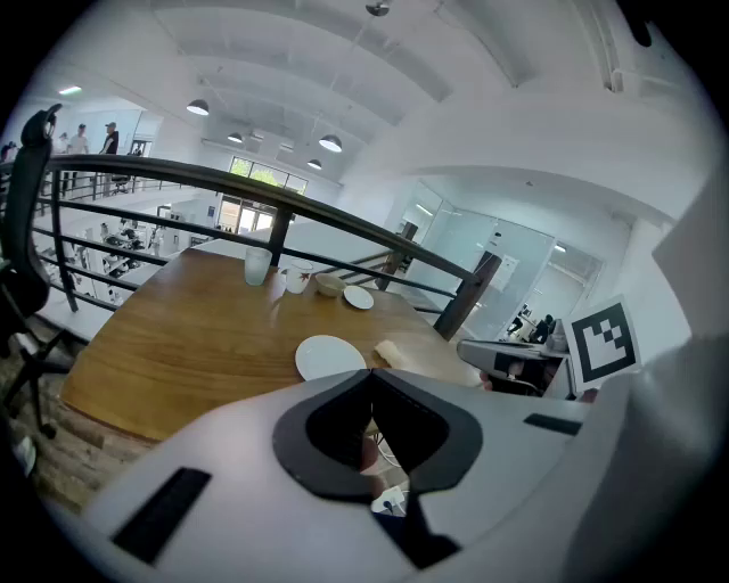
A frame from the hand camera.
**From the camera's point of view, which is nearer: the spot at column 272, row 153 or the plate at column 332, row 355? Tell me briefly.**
The plate at column 332, row 355, I think.

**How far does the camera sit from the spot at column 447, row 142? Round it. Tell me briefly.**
Depth: 1.9 metres.

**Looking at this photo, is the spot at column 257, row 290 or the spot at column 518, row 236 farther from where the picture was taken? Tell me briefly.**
The spot at column 518, row 236.

